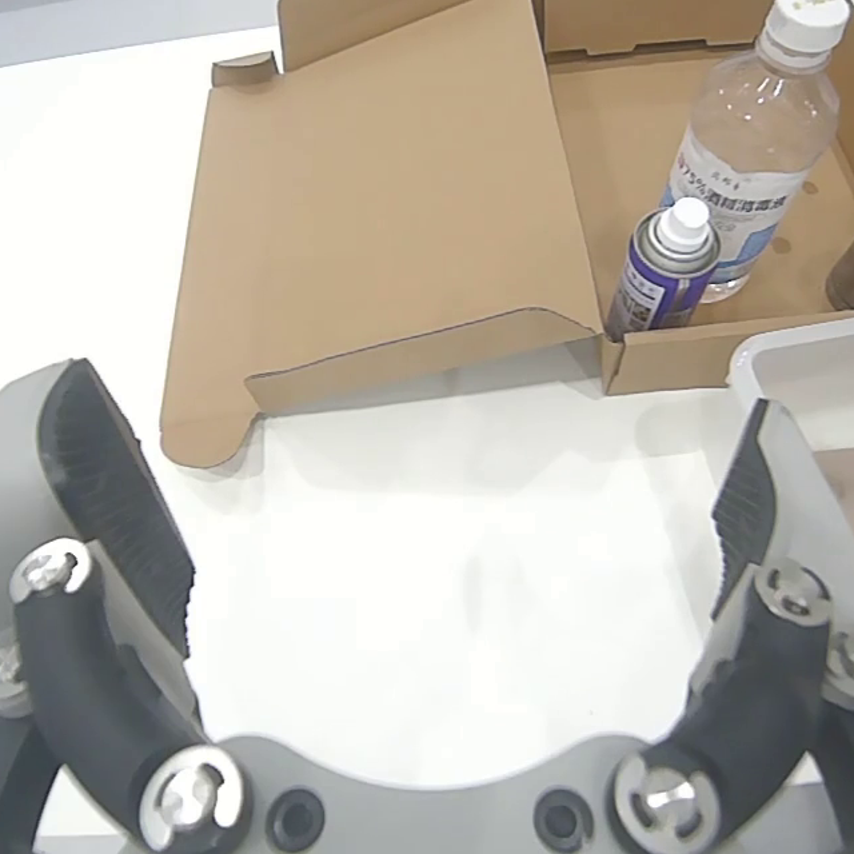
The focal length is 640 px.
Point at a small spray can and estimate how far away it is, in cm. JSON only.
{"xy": [675, 246], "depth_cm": 30.4}
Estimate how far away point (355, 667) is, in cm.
32.9
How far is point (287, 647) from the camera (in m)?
0.336
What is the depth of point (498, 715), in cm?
31.3
